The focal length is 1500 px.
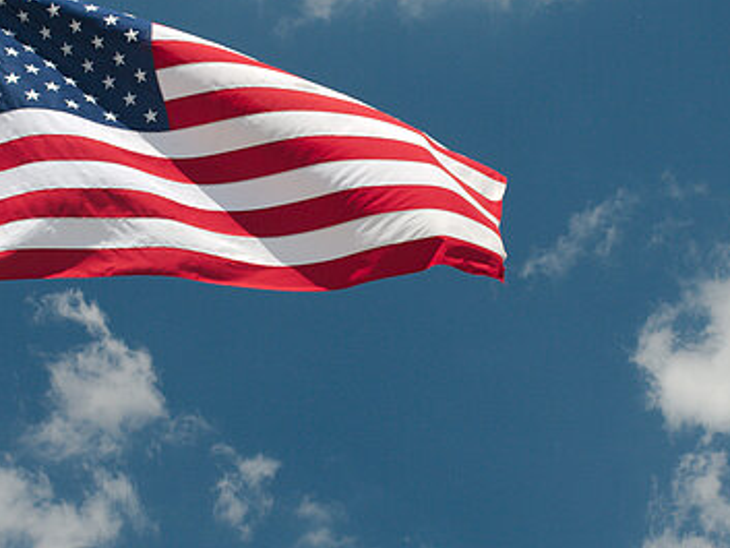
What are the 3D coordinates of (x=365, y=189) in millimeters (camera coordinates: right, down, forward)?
(-2, -1062, 18724)

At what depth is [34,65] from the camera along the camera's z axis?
18.1 metres

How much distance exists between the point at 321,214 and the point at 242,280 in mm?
1373

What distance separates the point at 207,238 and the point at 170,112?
5.77 ft

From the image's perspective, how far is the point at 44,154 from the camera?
17472 mm

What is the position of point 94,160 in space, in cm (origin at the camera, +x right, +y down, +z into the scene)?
(-323, -136, 1779)

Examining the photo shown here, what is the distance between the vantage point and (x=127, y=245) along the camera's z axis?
17.5 metres

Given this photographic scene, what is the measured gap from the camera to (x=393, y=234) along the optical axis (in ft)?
61.3

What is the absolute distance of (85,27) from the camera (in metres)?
18.4

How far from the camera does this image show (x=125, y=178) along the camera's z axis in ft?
58.9

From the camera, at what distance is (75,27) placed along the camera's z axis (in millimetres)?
18360

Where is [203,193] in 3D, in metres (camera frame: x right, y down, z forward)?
(-2.00, -1.00, 18.51)

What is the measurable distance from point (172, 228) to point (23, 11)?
129 inches

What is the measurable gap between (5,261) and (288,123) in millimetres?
4186

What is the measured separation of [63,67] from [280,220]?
10.7 ft

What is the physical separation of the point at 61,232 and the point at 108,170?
115 centimetres

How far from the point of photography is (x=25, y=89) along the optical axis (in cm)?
1780

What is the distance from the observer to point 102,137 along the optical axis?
711 inches
